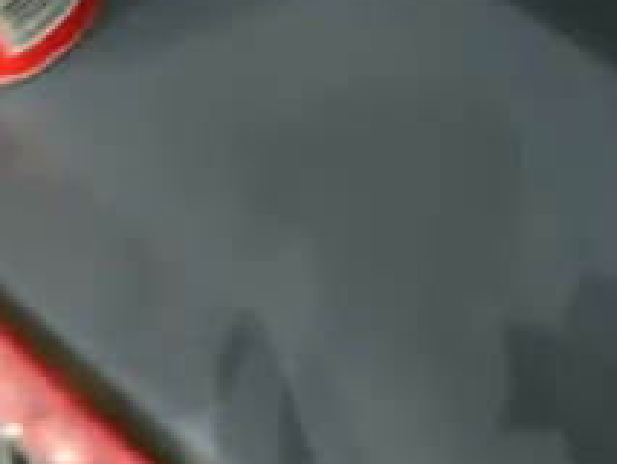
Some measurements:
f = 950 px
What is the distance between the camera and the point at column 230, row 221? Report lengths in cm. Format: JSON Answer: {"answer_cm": 24.3}
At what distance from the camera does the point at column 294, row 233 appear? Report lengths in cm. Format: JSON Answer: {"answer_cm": 24.1}
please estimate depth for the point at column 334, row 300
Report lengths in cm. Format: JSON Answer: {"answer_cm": 23.4}
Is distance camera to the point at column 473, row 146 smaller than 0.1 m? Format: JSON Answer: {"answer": false}
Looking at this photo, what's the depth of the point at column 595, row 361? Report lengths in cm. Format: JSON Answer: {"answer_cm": 22.4}
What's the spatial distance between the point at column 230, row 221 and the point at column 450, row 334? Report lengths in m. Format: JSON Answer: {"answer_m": 0.062}
